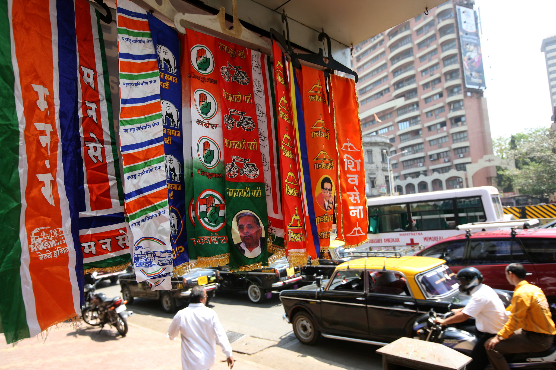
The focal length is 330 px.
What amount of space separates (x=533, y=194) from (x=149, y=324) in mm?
37222

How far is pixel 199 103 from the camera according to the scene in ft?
7.11

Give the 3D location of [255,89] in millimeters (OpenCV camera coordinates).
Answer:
(-173, -731, 2545)

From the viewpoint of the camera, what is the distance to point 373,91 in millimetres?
62719

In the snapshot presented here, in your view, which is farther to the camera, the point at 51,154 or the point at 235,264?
the point at 235,264

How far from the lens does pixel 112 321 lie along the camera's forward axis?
7680mm

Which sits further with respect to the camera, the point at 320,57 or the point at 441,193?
the point at 441,193

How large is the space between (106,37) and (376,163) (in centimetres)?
4586

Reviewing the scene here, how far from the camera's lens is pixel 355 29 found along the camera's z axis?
317cm

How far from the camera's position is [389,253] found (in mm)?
6965

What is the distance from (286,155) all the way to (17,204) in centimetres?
159

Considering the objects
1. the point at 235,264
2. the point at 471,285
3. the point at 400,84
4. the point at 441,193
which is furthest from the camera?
the point at 400,84

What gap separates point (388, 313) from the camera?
17.2 feet

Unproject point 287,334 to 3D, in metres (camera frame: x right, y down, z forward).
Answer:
(0.20, 3.26, 7.27)

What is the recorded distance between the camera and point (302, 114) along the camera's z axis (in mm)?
2678

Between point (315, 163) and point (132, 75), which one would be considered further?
point (315, 163)

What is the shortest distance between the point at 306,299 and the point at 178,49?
5.42 meters

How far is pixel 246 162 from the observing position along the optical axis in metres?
2.35

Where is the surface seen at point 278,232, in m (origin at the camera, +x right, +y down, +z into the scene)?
(0.00, 0.35, 2.41)

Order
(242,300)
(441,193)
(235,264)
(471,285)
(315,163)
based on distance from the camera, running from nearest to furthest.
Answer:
(235,264)
(315,163)
(471,285)
(242,300)
(441,193)

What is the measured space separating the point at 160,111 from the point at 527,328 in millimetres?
4151

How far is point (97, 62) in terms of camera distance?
6.21 ft

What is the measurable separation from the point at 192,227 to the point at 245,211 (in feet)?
1.25
